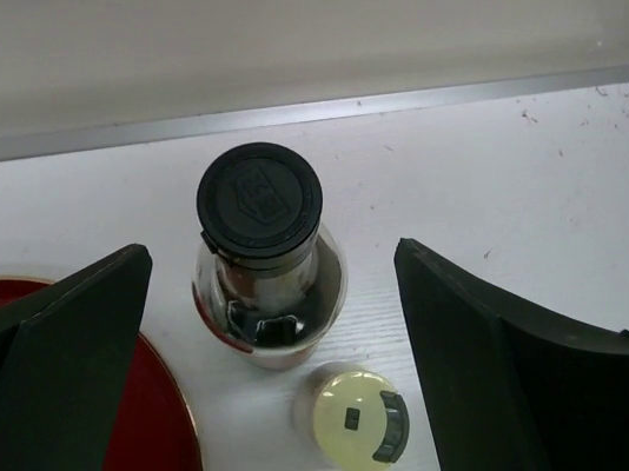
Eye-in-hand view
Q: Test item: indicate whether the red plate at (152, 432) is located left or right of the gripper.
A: Left.
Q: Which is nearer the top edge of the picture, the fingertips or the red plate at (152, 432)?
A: The fingertips.
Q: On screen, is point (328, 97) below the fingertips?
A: No.
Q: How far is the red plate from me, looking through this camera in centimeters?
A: ~30.9 cm.
